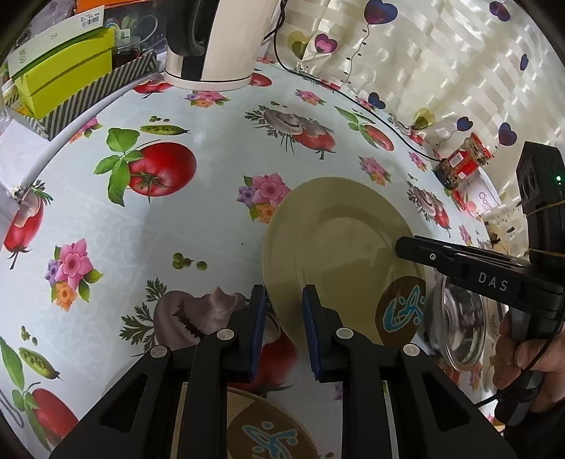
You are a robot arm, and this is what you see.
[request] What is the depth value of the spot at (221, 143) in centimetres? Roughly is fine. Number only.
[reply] 20
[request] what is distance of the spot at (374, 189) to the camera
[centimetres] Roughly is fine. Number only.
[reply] 25
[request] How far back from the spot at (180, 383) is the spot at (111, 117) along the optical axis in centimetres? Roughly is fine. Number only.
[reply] 12
